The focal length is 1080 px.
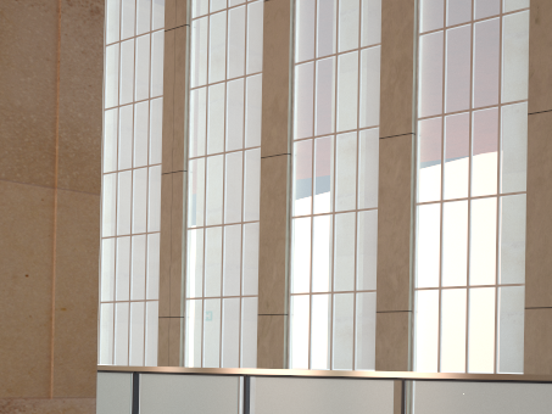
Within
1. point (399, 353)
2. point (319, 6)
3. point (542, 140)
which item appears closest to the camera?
point (542, 140)

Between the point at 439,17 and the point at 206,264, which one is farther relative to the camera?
the point at 206,264

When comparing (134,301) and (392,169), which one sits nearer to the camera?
(392,169)

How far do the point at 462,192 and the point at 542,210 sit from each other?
1842 millimetres

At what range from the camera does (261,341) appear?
77.7 feet

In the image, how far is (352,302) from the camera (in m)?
22.3

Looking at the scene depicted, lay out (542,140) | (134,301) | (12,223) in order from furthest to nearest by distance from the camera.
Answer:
1. (134,301)
2. (542,140)
3. (12,223)

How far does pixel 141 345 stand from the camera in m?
26.6

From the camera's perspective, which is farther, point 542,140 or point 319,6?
point 319,6

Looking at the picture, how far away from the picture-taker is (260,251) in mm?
24039

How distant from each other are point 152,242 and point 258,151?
3.99 m

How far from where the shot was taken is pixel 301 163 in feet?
77.8

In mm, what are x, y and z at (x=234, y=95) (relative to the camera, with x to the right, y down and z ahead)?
(-963, -2532, 25387)

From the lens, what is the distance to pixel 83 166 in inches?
431

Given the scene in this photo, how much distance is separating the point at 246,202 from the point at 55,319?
14.3 meters

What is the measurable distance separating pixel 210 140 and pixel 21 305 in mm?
15745

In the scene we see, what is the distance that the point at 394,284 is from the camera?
21474mm

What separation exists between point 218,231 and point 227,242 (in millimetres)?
397

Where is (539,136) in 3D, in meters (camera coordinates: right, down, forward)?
(4.69, -1.22, 19.77)

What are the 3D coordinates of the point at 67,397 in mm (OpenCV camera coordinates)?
(-2067, 1879, 10494)

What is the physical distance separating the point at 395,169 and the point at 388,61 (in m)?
2.22

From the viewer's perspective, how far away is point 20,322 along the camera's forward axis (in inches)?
402

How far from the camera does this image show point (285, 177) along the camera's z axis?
23.8 metres
